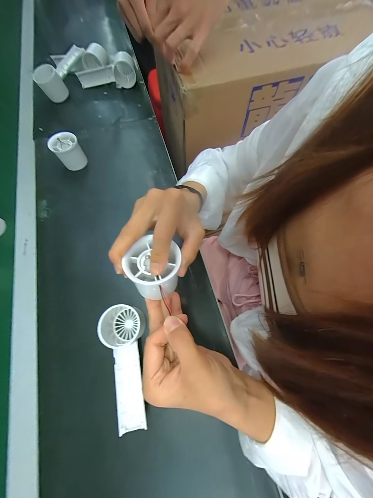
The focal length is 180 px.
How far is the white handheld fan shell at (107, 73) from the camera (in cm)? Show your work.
Edge pixels: (82, 87), (133, 62)
True size: about 16.1 cm
Size in the image = sqrt((133 - 82)^2 + (87 - 62)^2) = 57 px
Depth = focal length * true size / size in the image = 180 * 16.1 / 57 = 50.8 cm
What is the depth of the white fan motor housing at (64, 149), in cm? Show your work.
Edge pixels: (54, 134), (85, 167)
True size: about 9.8 cm
Size in the image = sqrt((85 - 54)^2 + (167 - 134)^2) = 45 px
Depth = focal length * true size / size in the image = 180 * 9.8 / 45 = 39.2 cm
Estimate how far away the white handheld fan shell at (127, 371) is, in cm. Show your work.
Edge pixels: (119, 304), (121, 436)
True size: about 19.1 cm
Size in the image = sqrt((121 - 119)^2 + (436 - 304)^2) = 132 px
Depth = focal length * true size / size in the image = 180 * 19.1 / 132 = 26.0 cm
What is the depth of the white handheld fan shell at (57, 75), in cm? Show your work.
Edge pixels: (74, 45), (53, 102)
True size: about 16.0 cm
Size in the image = sqrt((74 - 53)^2 + (102 - 45)^2) = 61 px
Depth = focal length * true size / size in the image = 180 * 16.0 / 61 = 47.2 cm
